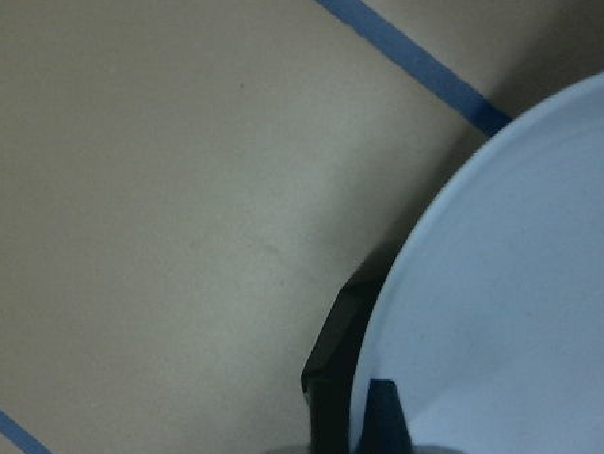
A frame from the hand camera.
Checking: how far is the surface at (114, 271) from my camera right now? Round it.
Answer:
26cm
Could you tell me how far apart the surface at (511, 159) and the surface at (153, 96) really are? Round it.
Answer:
14cm
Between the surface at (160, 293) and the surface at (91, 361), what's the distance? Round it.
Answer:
5cm
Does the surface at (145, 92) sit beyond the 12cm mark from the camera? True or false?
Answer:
True
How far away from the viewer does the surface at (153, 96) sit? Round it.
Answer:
24cm
